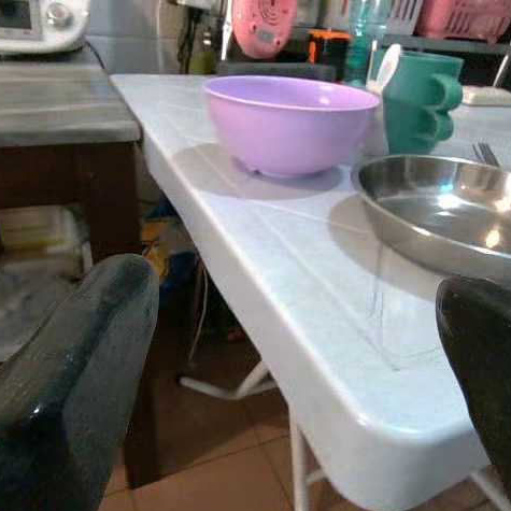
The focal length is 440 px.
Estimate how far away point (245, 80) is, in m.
0.401
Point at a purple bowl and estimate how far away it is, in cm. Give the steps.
Location: (287, 126)
Opposite edges: (213, 120), (366, 134)
Apparent span = √((366 − 213)² + (134 − 120)²) = 154 px
Real span ≈ 11.7 cm
Distance = focal length × real span ÷ apparent span = 440 × 11.7 ÷ 154 = 33.4 cm
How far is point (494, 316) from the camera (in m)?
0.079
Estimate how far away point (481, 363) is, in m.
0.082
